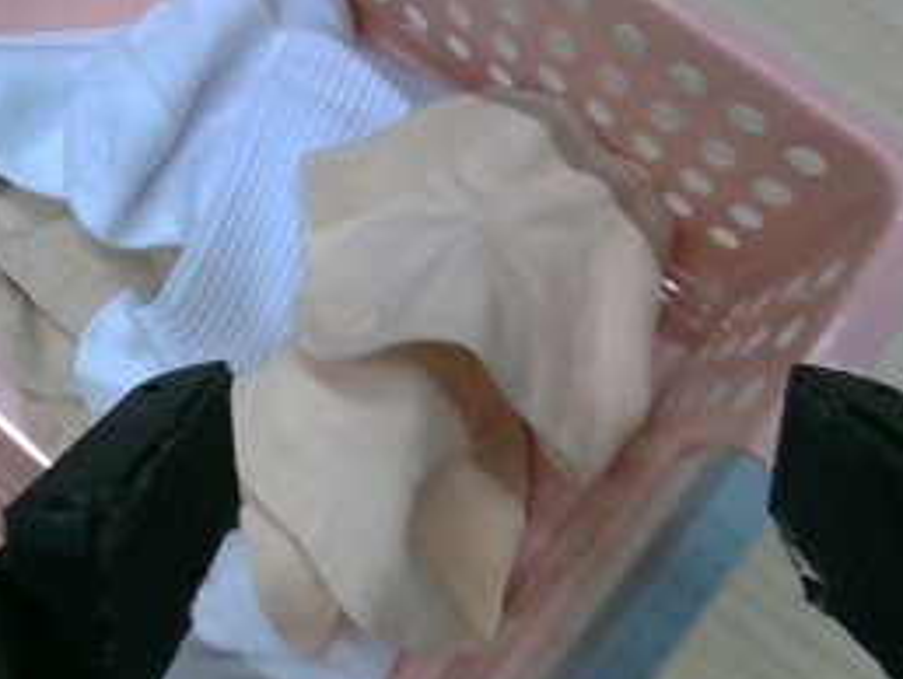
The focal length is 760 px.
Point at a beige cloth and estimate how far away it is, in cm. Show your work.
Pixel: (488, 232)
Opposite edges: (409, 648), (481, 96)
Apparent size = sqrt((481 - 409)^2 + (648 - 96)^2) = 557 px
Actual size ≈ 13.4 cm
Depth = focal length * actual size / apparent size = 760 * 13.4 / 557 = 18.3 cm
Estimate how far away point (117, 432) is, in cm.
7.6
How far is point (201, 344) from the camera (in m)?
0.186
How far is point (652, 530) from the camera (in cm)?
14.8
